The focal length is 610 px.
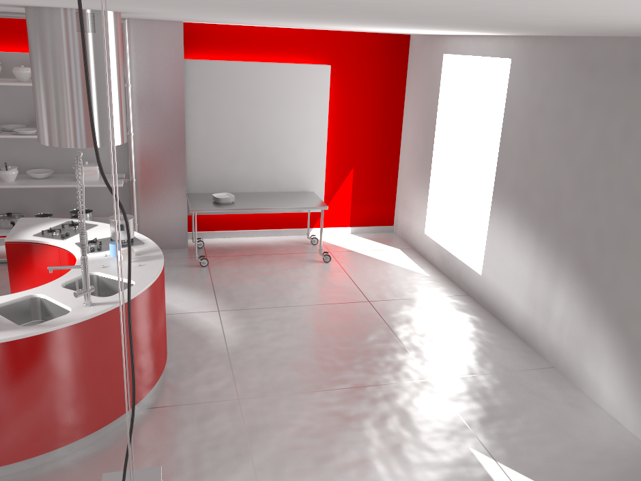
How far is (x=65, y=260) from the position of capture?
468 cm

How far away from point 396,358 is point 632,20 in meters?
3.33

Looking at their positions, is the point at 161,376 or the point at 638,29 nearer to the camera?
the point at 638,29

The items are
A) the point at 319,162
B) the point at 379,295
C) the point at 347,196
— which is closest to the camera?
the point at 379,295

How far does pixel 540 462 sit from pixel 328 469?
1.36m

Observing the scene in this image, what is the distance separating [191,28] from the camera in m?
6.92

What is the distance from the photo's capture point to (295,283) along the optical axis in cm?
646

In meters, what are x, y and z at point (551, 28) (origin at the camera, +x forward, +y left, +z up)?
(3.47, -1.33, 1.22)

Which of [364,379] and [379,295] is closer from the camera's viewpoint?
[364,379]

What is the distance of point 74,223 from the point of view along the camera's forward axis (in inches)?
200

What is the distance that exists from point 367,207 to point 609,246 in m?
4.13

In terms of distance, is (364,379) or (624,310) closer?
(624,310)

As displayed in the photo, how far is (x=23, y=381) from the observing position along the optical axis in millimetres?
3360

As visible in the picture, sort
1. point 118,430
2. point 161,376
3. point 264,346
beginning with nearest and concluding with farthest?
point 118,430 → point 161,376 → point 264,346

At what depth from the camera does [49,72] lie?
13.8 ft

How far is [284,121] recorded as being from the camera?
723cm

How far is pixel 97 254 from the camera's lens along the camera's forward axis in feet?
14.8

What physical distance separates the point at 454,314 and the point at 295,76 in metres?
3.31

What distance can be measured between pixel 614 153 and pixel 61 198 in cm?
565

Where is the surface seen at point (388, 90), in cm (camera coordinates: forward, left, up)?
(774, -87, 192)

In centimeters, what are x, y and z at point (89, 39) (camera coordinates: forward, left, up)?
(419, 160, 139)

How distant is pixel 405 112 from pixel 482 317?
10.3 ft

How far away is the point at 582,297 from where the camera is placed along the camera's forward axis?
4631 millimetres
